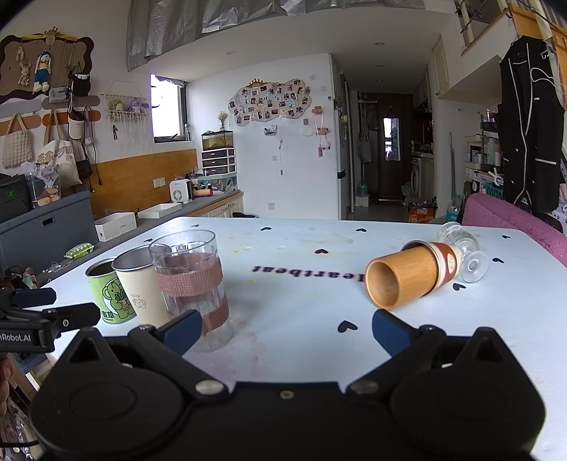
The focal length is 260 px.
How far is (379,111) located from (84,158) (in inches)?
162.17

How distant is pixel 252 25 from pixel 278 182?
1605 millimetres

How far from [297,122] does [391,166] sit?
2.339m

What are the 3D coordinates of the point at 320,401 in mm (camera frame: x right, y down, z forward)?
(7, 35, 52)

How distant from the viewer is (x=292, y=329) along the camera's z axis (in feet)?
1.014

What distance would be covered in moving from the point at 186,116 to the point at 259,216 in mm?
1505

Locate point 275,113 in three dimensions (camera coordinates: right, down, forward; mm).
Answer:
(-138, -1339, 2425)

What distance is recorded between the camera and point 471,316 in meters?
0.282

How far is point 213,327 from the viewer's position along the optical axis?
269 millimetres

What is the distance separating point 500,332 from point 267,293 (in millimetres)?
338

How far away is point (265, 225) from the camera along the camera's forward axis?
0.734 metres

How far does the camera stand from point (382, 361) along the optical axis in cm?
24.3

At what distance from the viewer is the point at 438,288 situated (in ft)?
1.176

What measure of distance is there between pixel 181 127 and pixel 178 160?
0.470 meters

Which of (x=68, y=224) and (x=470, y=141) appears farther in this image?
(x=470, y=141)

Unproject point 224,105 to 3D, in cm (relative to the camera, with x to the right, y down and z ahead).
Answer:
(-71.4, -153.2, 253.3)

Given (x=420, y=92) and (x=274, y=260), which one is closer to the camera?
(x=274, y=260)

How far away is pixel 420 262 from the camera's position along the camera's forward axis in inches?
12.17

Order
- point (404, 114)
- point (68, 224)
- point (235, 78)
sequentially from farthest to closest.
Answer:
point (404, 114)
point (235, 78)
point (68, 224)

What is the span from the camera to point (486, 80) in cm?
101.5

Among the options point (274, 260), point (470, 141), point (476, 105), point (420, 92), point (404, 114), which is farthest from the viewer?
point (404, 114)

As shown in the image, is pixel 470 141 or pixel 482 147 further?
pixel 470 141

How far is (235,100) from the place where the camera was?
2.482 m
